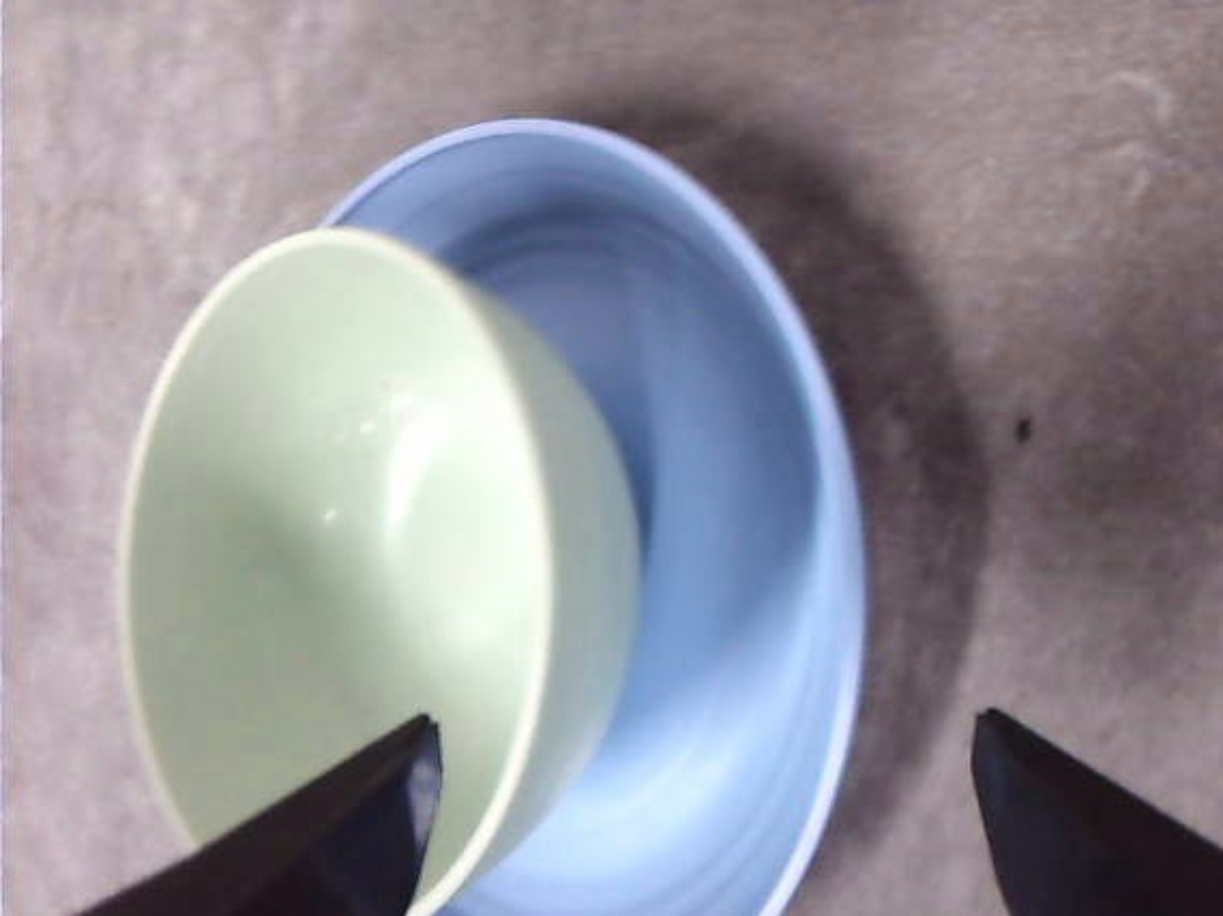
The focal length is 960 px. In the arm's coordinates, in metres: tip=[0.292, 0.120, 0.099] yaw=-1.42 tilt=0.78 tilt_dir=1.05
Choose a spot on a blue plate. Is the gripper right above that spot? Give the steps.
Blue plate: at (807, 642)
Where the gripper would land: (940, 700)
Gap right in the image ~ -0.022 m
Gap up in the image ~ 0.010 m
Image right, in the arm's axes = (cos(yaw), sin(yaw)) = (cos(-1.42), sin(-1.42)) = (0.150, -0.989)
Image up, in the arm's axes = (-sin(yaw), cos(yaw)) = (0.989, 0.150)
Move = gap right * image right + gap up * image up = -0.022 * (0.150, -0.989) + 0.010 * (0.989, 0.150) = (0.007, 0.023) m
New position = tip + move = (0.292, 0.120) + (0.007, 0.023) = (0.299, 0.143) m
Distance to move = sqrt(0.007**2 + 0.023**2) = 0.024 m
Lined up (within 0.02 m)? 0.024 >= 0.02, so no
